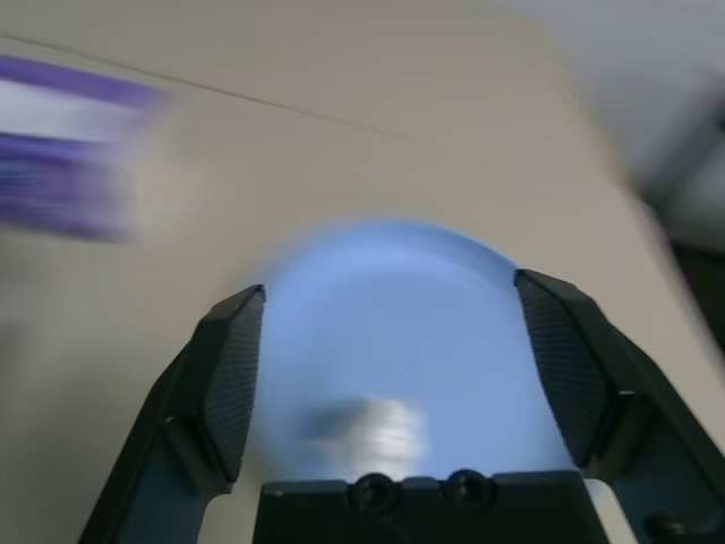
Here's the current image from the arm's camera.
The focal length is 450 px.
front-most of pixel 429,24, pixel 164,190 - pixel 164,190
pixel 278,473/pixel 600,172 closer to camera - pixel 278,473
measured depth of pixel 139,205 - 291 mm
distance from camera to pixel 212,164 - 331 mm
